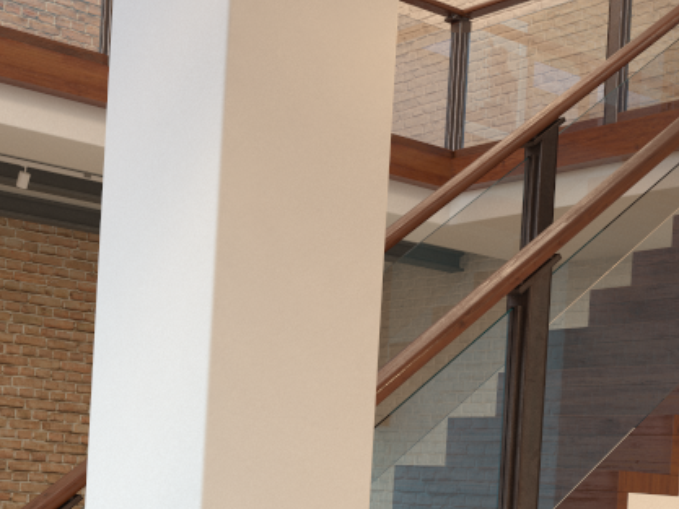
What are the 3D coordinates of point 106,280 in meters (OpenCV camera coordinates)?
(-0.51, 0.06, 3.13)

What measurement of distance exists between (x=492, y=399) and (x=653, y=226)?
894 millimetres

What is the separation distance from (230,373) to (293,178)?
433 millimetres

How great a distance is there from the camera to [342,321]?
3.03m

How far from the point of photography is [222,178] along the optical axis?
9.38 ft

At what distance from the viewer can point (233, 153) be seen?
288cm

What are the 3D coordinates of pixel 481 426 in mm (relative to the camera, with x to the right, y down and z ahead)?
(397, 481, 3978)

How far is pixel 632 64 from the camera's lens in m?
7.90

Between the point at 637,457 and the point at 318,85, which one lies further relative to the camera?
the point at 637,457

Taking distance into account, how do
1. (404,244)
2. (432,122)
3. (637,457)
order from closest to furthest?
(637,457) < (432,122) < (404,244)

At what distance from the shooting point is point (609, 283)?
4.39 m

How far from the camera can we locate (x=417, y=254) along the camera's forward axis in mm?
5122

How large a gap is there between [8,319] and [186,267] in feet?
24.1

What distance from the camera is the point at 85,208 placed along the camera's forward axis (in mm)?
9644

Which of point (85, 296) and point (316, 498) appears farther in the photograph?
point (85, 296)

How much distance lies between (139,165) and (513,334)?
4.67 ft

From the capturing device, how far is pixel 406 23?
867 cm

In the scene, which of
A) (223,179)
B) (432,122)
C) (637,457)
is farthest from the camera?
(432,122)

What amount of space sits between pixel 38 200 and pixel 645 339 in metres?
5.76

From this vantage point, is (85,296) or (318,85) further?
(85,296)

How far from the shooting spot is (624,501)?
4.29 m

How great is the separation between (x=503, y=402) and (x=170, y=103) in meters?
1.50

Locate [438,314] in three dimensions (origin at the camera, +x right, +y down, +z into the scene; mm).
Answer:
(355, 220, 5167)
